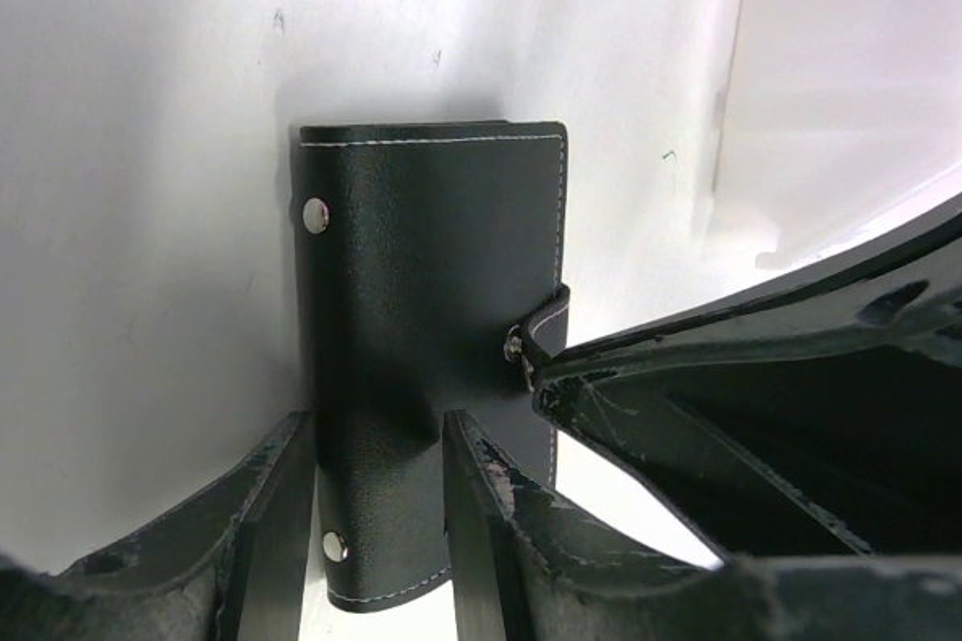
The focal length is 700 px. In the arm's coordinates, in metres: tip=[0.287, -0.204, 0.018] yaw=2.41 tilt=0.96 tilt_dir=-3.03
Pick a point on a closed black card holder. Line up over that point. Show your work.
Closed black card holder: at (425, 271)
Spot straight below the gripper: (376, 424)
Offset right in the picture ≈ 0.012 m
Offset up in the picture ≈ 0.032 m
Picture right, in the arm's axes = (cos(yaw), sin(yaw)) = (cos(2.41), sin(2.41)) = (-0.744, 0.668)
Picture up, in the arm's axes = (-sin(yaw), cos(yaw)) = (-0.668, -0.744)
Move = offset right × picture right + offset up × picture up = 0.012 × (-0.744, 0.668) + 0.032 × (-0.668, -0.744) = (-0.030, -0.016) m
Goal = tip + move = (0.287, -0.204) + (-0.030, -0.016) = (0.257, -0.220) m
Length of the move = √((-0.030)² + (-0.016)²) = 0.034 m
Lined up before the move (within 0.02 m)? 0.034 ≥ 0.02, so no
